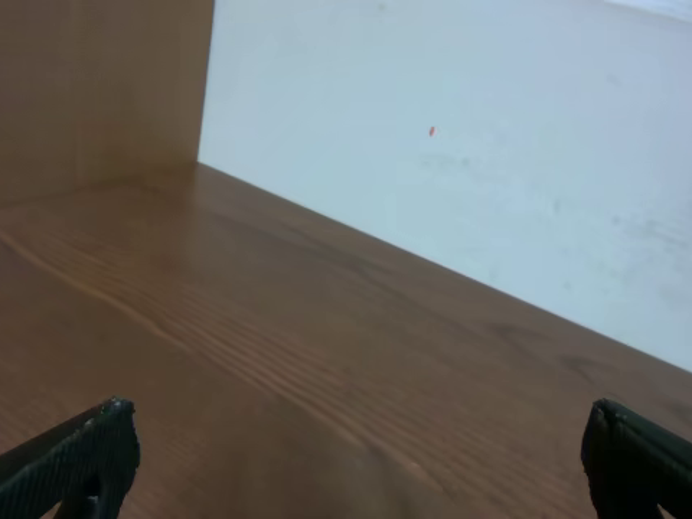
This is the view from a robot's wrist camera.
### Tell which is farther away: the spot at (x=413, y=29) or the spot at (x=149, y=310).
spot at (x=413, y=29)

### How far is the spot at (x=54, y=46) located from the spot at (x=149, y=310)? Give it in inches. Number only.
11.8

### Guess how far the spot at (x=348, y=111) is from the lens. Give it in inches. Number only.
24.9

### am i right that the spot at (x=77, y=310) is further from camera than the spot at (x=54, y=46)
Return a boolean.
false

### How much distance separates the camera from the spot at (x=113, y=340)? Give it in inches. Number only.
14.8

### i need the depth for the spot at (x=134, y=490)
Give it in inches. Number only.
10.8

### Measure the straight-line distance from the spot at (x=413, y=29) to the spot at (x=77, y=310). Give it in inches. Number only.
18.8

